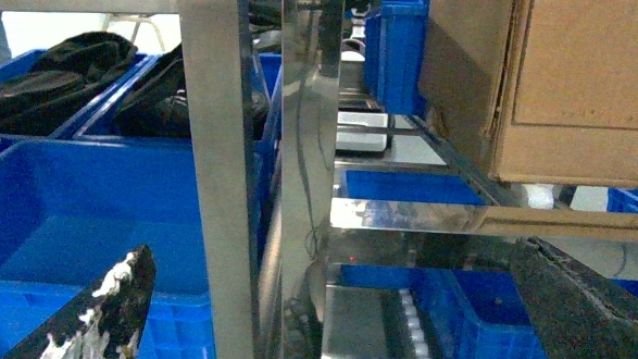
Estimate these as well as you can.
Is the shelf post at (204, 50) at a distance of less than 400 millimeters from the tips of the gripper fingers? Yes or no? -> yes
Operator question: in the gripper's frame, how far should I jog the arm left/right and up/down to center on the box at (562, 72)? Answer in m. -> right by 0.199 meters, then down by 0.048 meters
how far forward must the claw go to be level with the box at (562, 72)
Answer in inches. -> 10.0 inches
